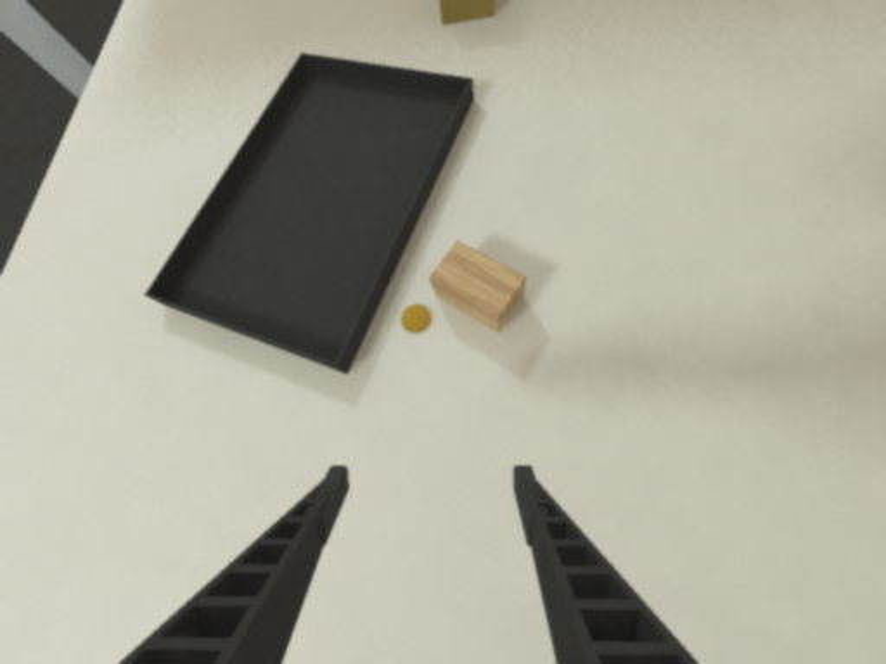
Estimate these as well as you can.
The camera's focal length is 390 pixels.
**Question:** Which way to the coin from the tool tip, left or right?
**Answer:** I'd say left.

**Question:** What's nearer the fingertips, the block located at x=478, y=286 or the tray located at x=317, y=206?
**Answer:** The block, it's closer.

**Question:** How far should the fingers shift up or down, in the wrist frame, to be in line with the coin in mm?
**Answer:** Should be 40 millimeters up.

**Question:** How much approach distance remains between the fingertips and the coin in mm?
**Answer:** About 137 millimeters, forward only.

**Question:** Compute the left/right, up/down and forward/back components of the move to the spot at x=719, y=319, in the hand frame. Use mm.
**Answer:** Move 186 millimeters right, 45 millimeters up and 114 millimeters forward.

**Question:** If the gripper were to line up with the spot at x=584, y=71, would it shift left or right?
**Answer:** Hmm, right.

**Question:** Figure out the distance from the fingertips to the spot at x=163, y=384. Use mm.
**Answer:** Around 252 millimeters, I'd say.

